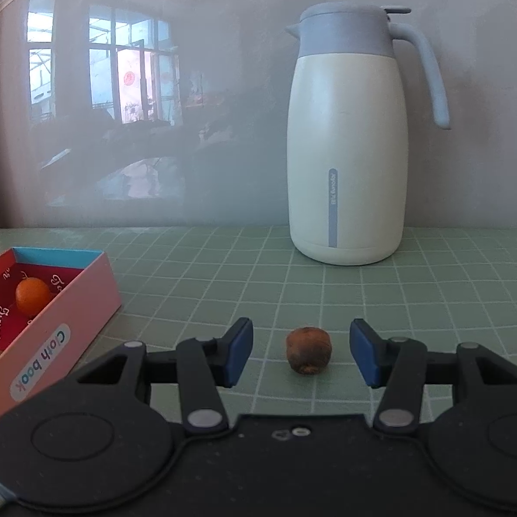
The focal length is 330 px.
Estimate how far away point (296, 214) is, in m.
0.337
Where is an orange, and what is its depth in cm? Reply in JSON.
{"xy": [32, 295], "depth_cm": 23.3}
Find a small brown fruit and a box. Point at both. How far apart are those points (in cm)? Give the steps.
Small brown fruit: pixel (309, 350), depth ~ 19.7 cm
Box: pixel (69, 326), depth ~ 19.7 cm
Offset in the image plane ~ 18.4 cm
Depth offset = 19.7 - 19.7 = 0.0 cm
Total distance = sqrt(offset in the image plane**2 + depth offset**2) = sqrt(18.4**2 + 0.0**2) = 18.4 cm
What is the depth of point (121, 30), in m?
0.354
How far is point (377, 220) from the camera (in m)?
0.310
